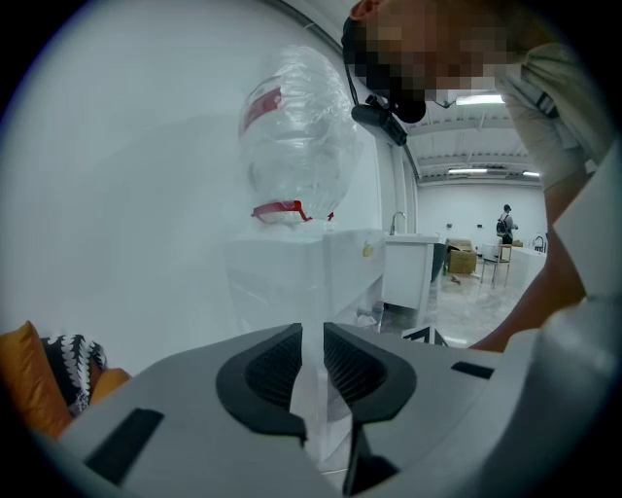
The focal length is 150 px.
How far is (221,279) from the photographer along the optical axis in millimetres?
387

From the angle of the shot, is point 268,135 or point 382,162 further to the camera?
point 382,162

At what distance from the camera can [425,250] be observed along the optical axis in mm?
988

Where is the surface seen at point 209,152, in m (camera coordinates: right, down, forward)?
(-0.304, -0.287, 0.334)

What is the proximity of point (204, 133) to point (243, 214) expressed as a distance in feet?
0.94

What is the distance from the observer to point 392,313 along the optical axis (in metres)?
1.47

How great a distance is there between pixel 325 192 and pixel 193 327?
19.49 inches

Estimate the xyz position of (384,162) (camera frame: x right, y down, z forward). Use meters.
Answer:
(1.316, -1.565, 2.279)

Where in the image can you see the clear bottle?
(297, 135)

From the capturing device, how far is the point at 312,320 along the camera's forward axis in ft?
0.48

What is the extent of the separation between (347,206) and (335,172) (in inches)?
28.09

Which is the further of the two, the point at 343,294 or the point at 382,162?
the point at 382,162

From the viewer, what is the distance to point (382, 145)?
223.2 centimetres

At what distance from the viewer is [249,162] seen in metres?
0.23

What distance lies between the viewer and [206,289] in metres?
0.36

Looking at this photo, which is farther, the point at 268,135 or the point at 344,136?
the point at 344,136

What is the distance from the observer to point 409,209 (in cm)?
354.8

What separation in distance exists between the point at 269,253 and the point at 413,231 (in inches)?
187.32
